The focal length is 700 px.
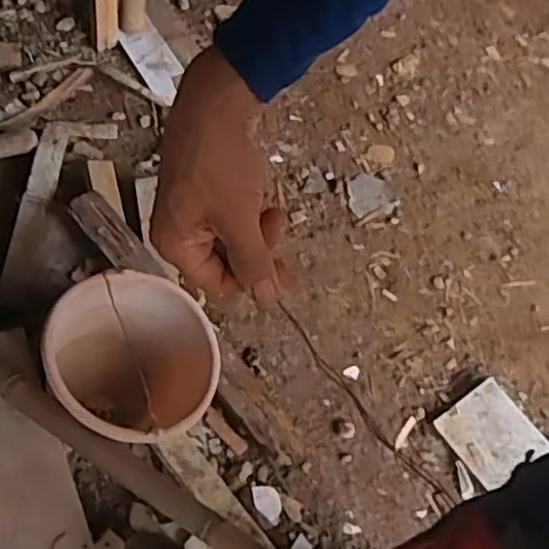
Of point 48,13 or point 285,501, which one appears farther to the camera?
point 48,13

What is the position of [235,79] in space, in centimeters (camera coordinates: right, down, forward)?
(-2.1, -10.3, 36.5)

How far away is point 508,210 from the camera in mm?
1569

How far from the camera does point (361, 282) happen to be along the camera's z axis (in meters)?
1.413

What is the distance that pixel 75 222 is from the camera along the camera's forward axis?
1.340 metres

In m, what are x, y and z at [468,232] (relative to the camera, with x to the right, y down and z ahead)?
(0.406, -0.090, 1.511)

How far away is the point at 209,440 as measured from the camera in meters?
1.229

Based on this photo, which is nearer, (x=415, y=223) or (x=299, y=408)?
(x=299, y=408)

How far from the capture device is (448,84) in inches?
67.63

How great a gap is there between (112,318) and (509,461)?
28.78 inches

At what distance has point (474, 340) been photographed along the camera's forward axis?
1403 millimetres

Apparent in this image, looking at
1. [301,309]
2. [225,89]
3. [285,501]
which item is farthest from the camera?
[301,309]

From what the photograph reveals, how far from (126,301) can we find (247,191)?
2.719 ft

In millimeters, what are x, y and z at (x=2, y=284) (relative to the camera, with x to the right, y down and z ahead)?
(-499, 19, 1247)

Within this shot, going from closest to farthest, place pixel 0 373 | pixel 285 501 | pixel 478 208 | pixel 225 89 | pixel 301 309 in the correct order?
pixel 225 89 < pixel 0 373 < pixel 285 501 < pixel 301 309 < pixel 478 208

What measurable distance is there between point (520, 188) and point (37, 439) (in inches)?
44.21

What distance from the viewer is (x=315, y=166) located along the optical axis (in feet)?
5.009

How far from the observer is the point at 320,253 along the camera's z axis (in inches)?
56.06

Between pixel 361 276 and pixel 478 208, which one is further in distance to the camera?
pixel 478 208

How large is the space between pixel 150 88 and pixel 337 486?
93.4cm

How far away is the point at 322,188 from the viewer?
150.2 centimetres

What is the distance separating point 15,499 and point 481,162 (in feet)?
3.906

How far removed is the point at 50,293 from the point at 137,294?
0.219 m
